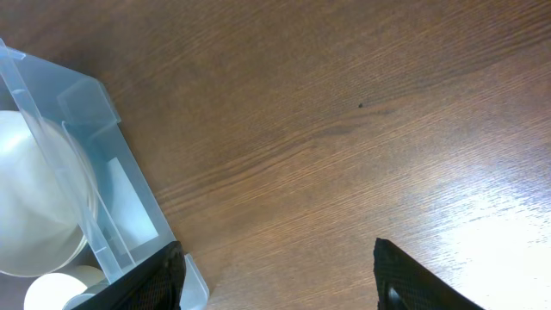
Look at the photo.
From the end effector fingertips to the container at column 60, row 97 it is 13.5 inches.
